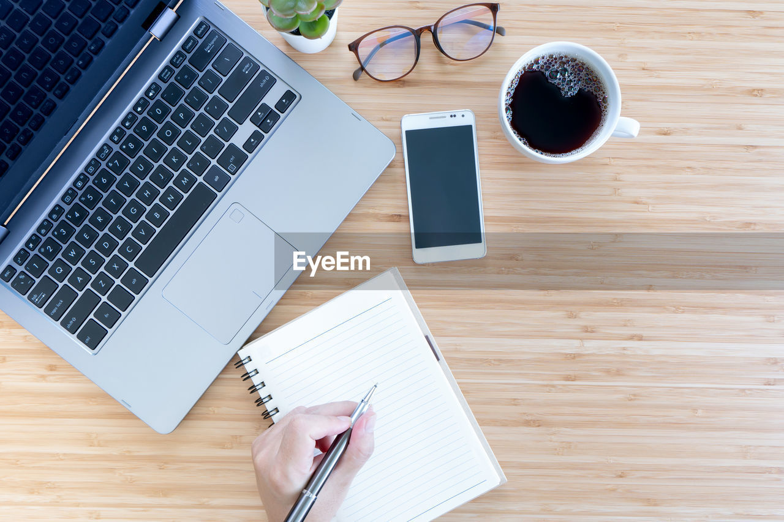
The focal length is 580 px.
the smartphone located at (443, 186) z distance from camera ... 53.6 cm
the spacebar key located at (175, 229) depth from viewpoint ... 51.1 cm
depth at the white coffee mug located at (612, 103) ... 47.8 cm
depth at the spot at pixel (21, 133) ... 47.7 cm
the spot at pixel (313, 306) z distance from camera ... 54.1 cm
